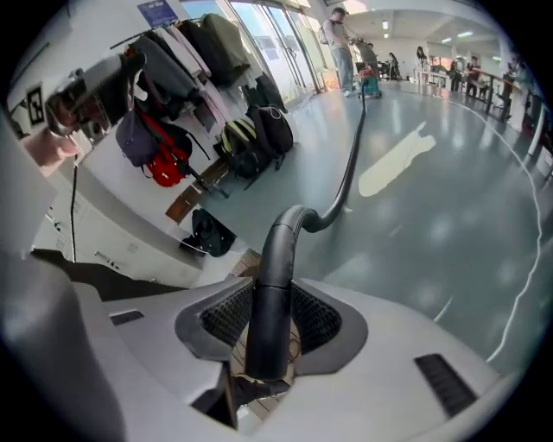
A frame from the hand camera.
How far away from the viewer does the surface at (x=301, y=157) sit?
The depth is 36.7in.
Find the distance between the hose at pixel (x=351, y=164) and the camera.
I'd estimate 25.9in.
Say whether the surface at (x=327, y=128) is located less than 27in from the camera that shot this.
No
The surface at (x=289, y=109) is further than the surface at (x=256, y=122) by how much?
Estimated 33.8in.
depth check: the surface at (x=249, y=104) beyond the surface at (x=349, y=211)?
Yes
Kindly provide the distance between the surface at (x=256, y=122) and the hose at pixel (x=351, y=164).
Roughly 29.0in.
